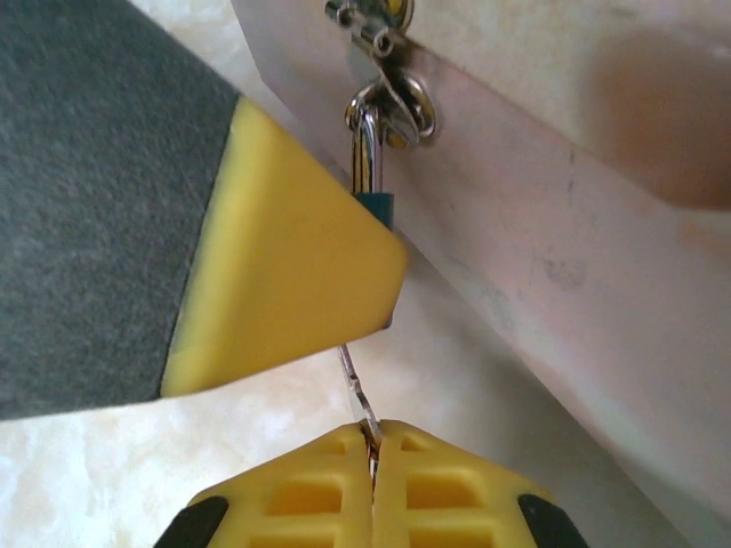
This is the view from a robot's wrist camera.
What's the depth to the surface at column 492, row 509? Approximately 6.1 centimeters.
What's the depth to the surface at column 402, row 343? Approximately 14.8 centimeters.
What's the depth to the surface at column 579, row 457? Approximately 12.0 centimeters.
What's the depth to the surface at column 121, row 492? Approximately 15.4 centimeters.
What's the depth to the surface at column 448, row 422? Approximately 13.3 centimeters.
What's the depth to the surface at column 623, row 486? Approximately 11.4 centimeters.
